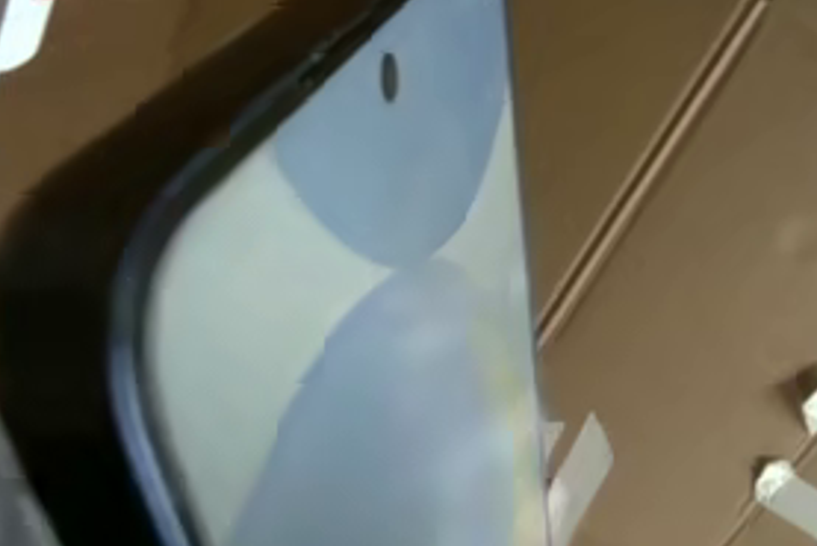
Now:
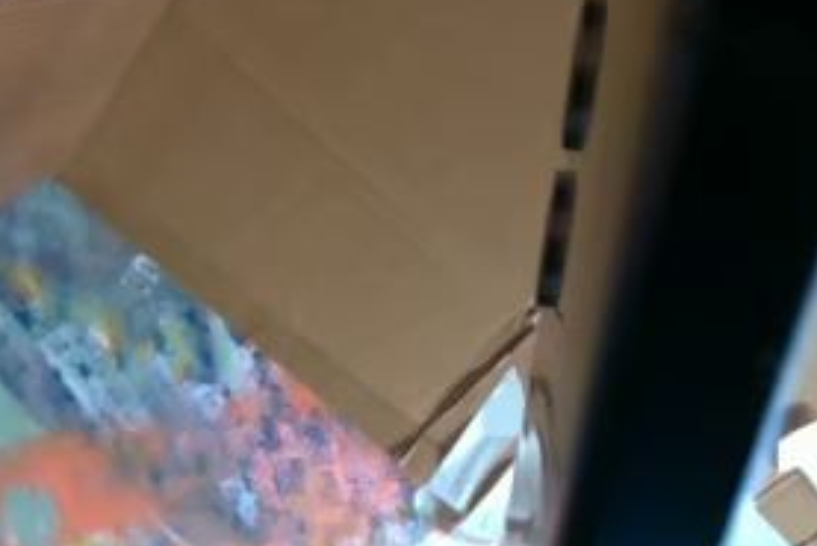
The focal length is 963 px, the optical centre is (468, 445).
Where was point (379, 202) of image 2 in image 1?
hidden
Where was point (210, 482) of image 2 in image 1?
out of view
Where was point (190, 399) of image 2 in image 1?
hidden
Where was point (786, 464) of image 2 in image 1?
[815, 426]
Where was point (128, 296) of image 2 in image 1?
hidden
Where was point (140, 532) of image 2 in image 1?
out of view
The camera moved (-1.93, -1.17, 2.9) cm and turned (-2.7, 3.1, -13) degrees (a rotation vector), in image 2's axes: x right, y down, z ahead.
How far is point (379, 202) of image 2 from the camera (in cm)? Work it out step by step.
Same point in image 1: hidden, so can't triangulate
Depth by eye ≈ 91.5 cm
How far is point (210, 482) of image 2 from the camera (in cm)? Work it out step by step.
Same point in image 1: out of view, so can't triangulate
Depth by eye ≈ 111.3 cm
